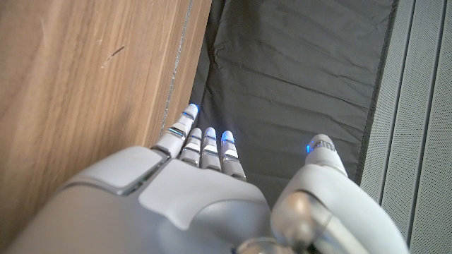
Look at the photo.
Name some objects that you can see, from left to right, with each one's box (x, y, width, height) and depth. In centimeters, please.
black fabric sheet: [191, 0, 202, 206]; 66.0 cm
grey perforated metal panel: [360, 0, 54, 203]; 124.0 cm

